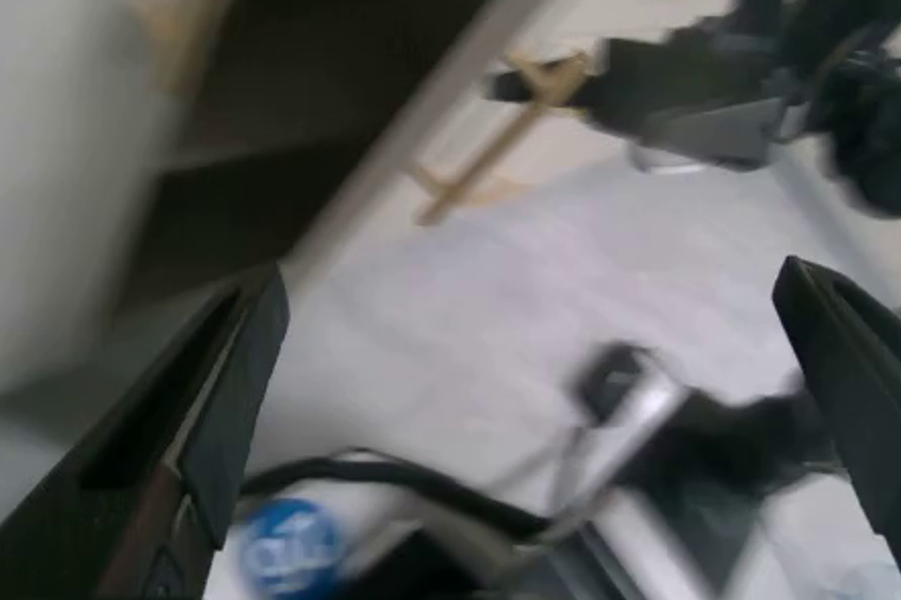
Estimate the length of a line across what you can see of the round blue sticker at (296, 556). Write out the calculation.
Physical size ≈ 11.6 cm
Edges: (246, 541), (338, 569)
Apparent size = √((338 - 246)² + (569 - 541)²) = 96 px
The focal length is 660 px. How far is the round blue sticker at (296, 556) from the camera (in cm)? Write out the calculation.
Distance from the camera = focal length · physical size / apparent size = 660 · 11.6 / 96 = 79.8 cm
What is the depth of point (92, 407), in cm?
74.0
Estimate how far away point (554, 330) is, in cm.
129.6
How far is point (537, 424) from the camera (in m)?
1.18
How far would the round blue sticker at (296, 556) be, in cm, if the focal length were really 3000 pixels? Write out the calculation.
Distance from the camera = focal length · physical size / apparent size = 3000 · 11.6 / 96 = 362.5 cm
